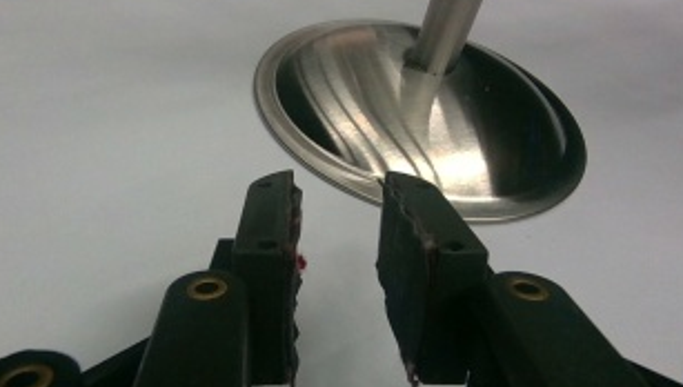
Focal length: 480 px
Question: What's the distance to pixel x=167, y=305 from the camera position?
1. 0.066 m
2. 0.131 m
Answer: 1

Question: Given pixel x=450, y=123 and pixel x=101, y=219, return the one farther from the camera.
1. pixel x=101, y=219
2. pixel x=450, y=123
Answer: 2

Question: How much is the distance from pixel x=167, y=305 to pixel x=450, y=123?
1. 0.165 m
2. 0.115 m
Answer: 1

Question: What's the camera depth reading for pixel x=76, y=236?
1. 0.068 m
2. 0.033 m
3. 0.279 m
4. 0.137 m
Answer: 4

Question: How far does pixel x=76, y=236 sit from pixel x=101, y=219, in metres?
Answer: 0.009 m.

Question: Farther one, pixel x=87, y=181 or pixel x=383, y=43?
1. pixel x=383, y=43
2. pixel x=87, y=181
Answer: 1

Question: From where this photo was taken, how far away is pixel x=606, y=285?
1. 0.250 m
2. 0.167 m
Answer: 2

Question: Give the 3D distance separating pixel x=606, y=285 and pixel x=87, y=181.
1. 0.041 m
2. 0.175 m
3. 0.066 m
4. 0.108 m
Answer: 2

